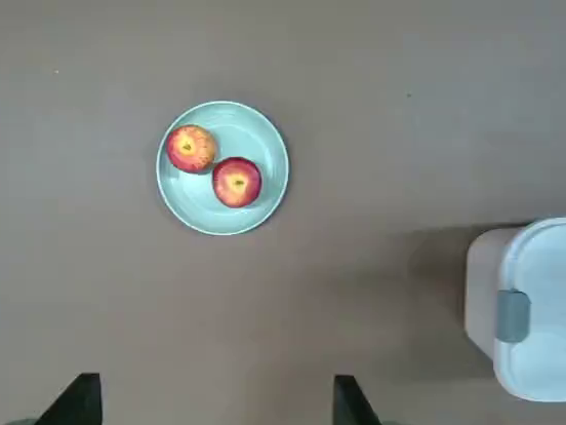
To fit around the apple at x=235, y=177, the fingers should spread 6.9 centimeters.
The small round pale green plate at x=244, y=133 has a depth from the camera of 60.4 centimeters.
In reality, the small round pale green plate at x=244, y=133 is 20.2 centimeters wide.
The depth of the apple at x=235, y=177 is 56.2 centimeters.
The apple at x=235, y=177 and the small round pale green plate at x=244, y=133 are 8.6 centimeters apart.
